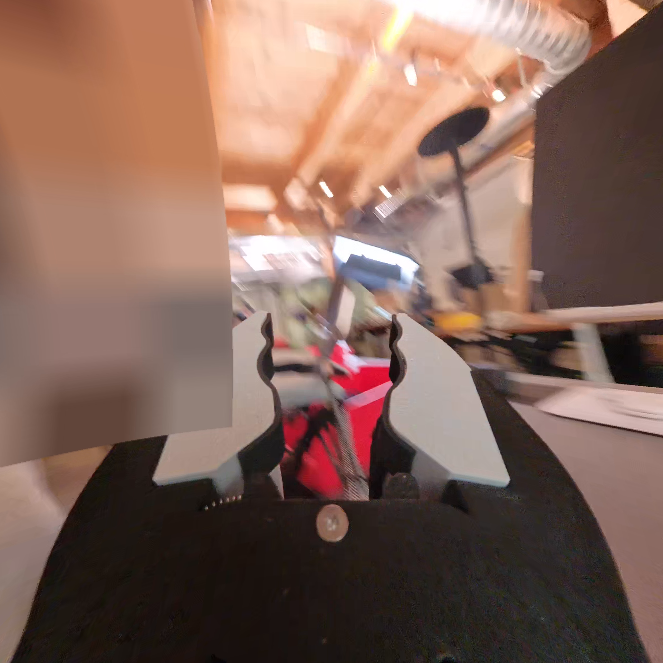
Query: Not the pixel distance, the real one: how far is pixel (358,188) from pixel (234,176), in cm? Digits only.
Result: 203
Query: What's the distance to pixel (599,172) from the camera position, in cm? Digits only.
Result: 44
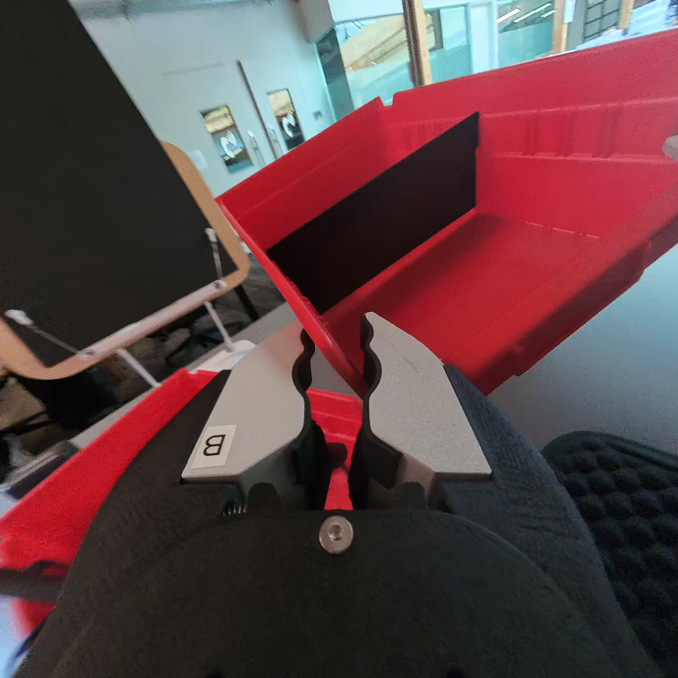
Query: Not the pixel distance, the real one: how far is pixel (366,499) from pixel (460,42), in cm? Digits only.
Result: 706
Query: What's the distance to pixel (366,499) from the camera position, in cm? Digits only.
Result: 16
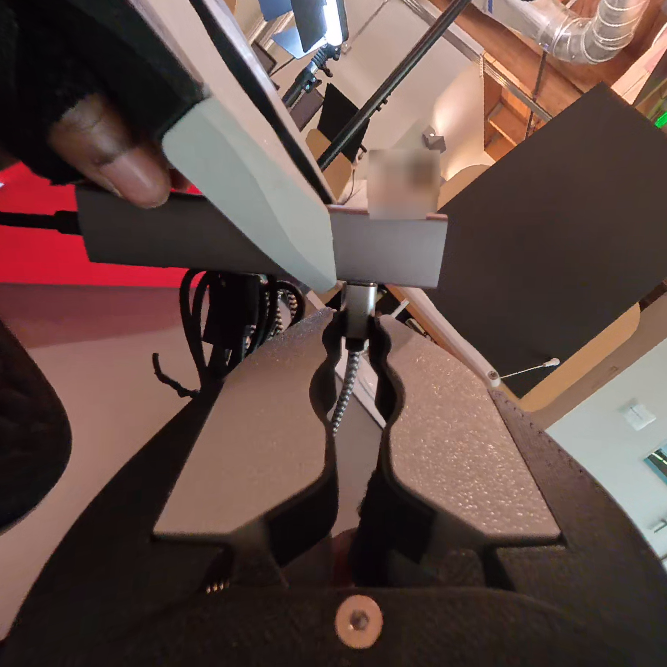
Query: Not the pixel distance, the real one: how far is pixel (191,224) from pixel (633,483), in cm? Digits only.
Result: 528
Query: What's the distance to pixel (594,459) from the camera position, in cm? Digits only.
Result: 414
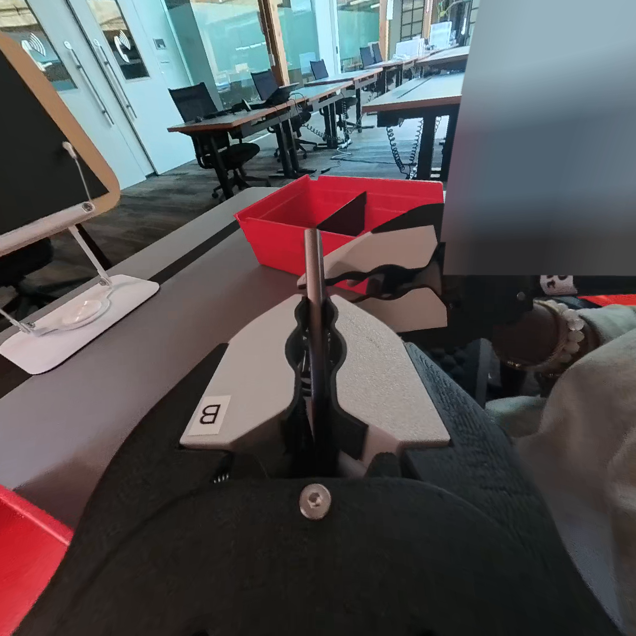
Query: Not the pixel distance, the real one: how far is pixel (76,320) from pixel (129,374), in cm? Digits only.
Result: 20
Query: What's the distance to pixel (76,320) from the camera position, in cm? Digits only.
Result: 46
